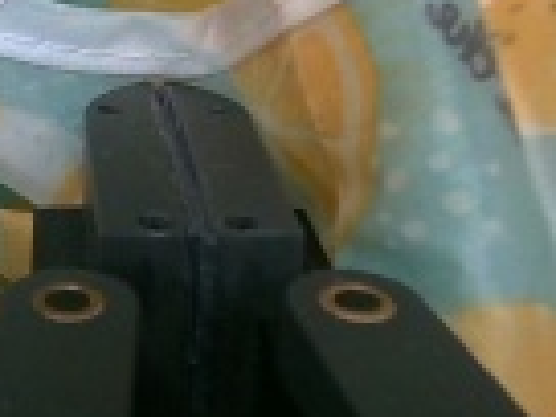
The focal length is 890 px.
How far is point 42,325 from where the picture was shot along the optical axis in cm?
6.9

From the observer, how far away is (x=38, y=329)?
0.225ft

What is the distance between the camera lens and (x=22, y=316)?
7.0cm

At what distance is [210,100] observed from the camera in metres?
0.100

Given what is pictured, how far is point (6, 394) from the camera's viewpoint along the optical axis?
0.201 feet

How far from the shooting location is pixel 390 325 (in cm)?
7.5

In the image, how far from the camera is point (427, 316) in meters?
0.077

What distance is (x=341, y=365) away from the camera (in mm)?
69

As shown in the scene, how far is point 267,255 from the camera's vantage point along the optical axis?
0.082m
